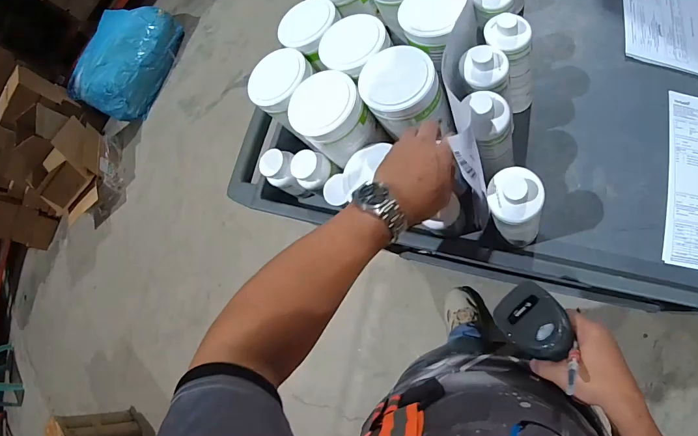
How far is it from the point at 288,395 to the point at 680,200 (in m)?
1.43

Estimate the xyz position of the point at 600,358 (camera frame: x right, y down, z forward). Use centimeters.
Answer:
(23.4, 13.5, 30.9)

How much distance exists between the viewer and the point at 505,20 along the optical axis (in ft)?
1.39

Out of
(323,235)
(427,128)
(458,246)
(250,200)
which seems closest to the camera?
(323,235)

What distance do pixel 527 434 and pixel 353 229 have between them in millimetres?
250

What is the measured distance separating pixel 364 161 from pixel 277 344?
0.30 metres

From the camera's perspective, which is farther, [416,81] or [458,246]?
[458,246]

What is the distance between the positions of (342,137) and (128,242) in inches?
77.58

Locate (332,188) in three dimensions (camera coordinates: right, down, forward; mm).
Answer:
(-24, -43, 592)

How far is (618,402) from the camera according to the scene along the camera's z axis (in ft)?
0.92

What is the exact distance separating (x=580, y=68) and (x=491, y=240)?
1.110 feet

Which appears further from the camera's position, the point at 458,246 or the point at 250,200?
the point at 250,200

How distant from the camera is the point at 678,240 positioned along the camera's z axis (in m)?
0.44

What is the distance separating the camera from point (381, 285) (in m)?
1.42

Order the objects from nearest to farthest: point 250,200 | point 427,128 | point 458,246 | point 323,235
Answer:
point 323,235
point 427,128
point 458,246
point 250,200

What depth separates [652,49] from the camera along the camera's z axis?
50.1 centimetres

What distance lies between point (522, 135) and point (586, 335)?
363 millimetres

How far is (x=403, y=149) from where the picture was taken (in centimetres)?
42.9

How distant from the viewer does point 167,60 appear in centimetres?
225.1

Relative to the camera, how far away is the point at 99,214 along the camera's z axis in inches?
86.82

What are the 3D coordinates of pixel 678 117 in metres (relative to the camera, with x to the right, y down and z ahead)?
(0.528, -0.174, 0.475)

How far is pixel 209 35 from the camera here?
2.26 m

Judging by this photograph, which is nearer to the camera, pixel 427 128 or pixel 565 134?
pixel 427 128
